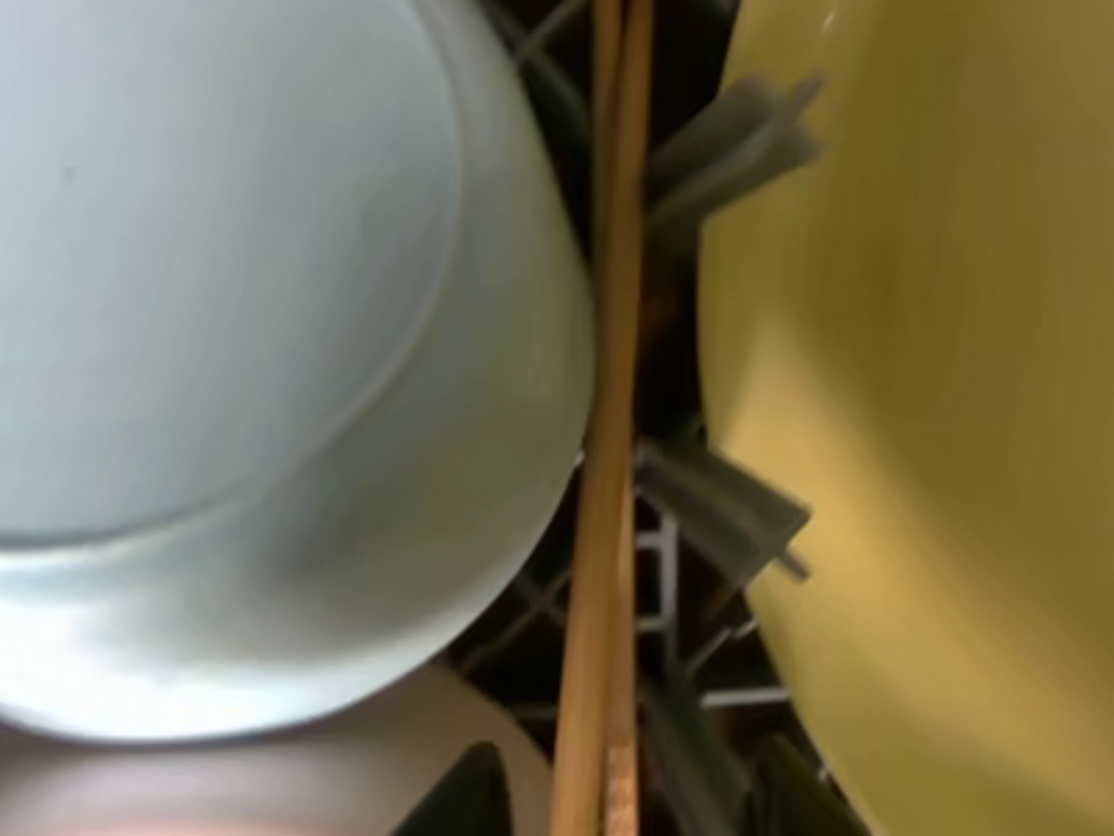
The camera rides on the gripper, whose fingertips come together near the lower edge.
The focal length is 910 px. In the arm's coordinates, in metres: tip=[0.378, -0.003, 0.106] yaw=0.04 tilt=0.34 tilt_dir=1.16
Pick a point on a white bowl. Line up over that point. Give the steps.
White bowl: at (157, 293)
Where the gripper would land: (541, 603)
Error right in the image ~ -0.045 m
Error up in the image ~ 0.054 m
Image right, in the arm's axes = (cos(yaw), sin(yaw)) = (cos(0.04), sin(0.04)) = (0.999, 0.040)
Image up, in the arm's axes = (-sin(yaw), cos(yaw)) = (-0.040, 0.999)
Move = error right * image right + error up * image up = -0.045 * (0.999, 0.040) + 0.054 * (-0.040, 0.999) = (-0.047, 0.052) m
Goal = tip + move = (0.378, -0.003) + (-0.047, 0.052) = (0.331, 0.049) m
Length of the move = sqrt((-0.047)**2 + 0.052**2) = 0.070 m
Lined up already (within 0.02 m)? 0.070 >= 0.02, so no
